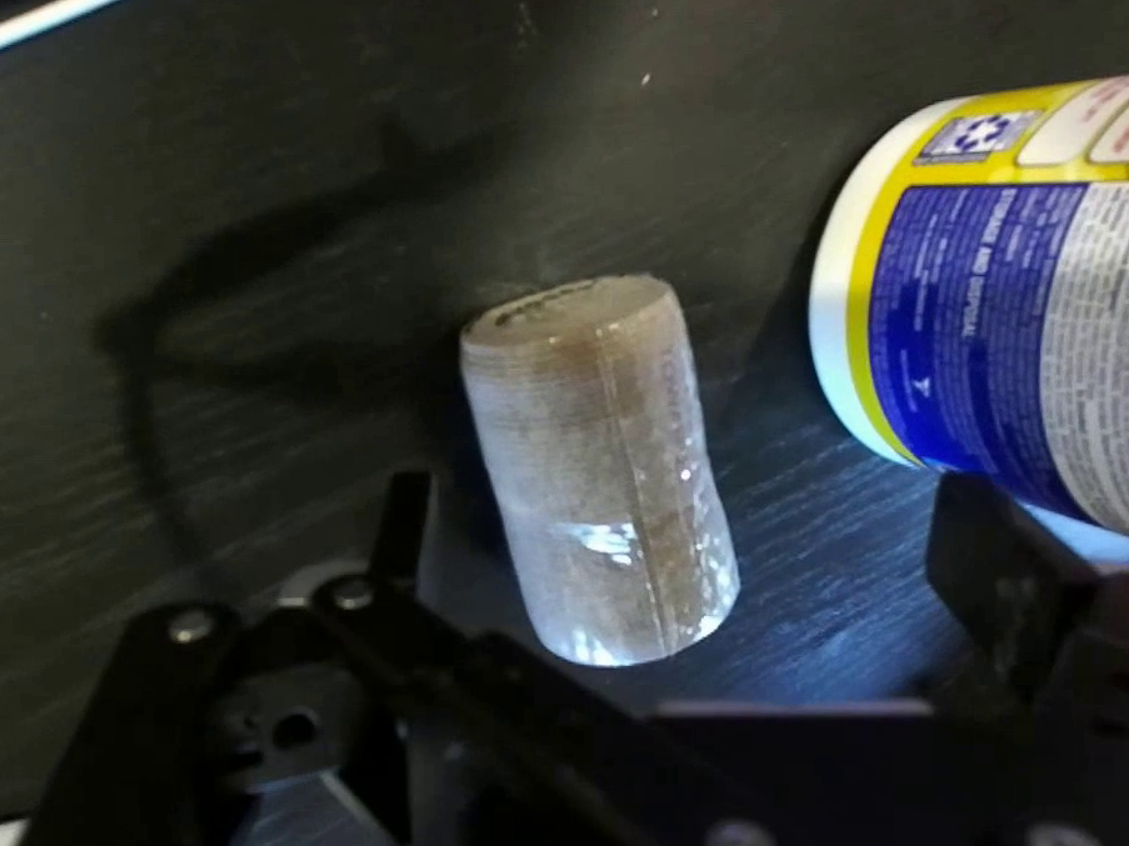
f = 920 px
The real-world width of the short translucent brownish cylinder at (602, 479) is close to 5 cm.
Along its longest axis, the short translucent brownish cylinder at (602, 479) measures 9 cm.
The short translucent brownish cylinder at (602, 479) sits 19 cm from the camera.
